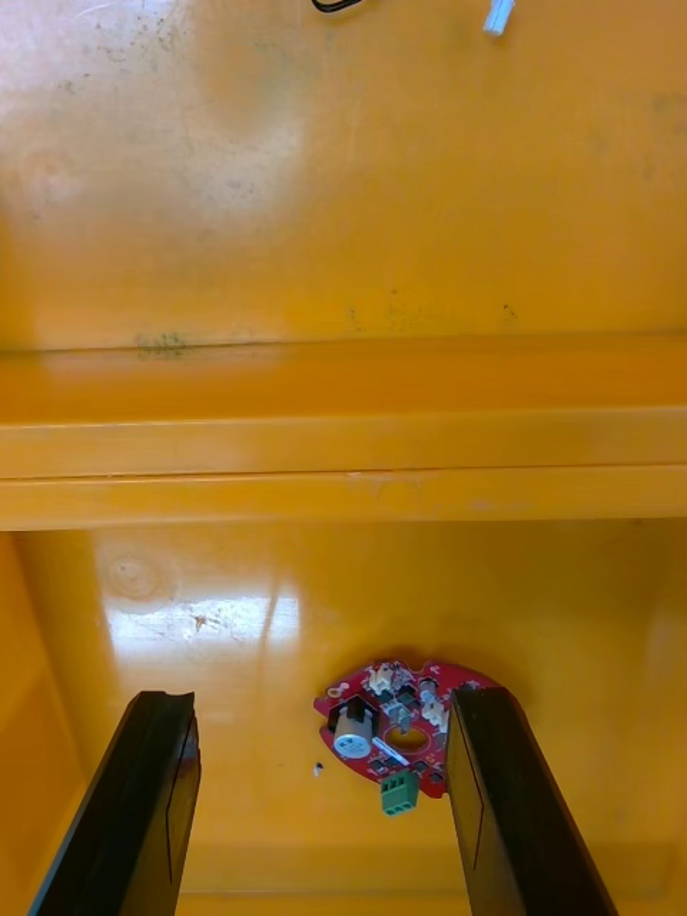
Question: What's the range from the camera to the red circuit board near (385,689)?
Answer: 24 cm

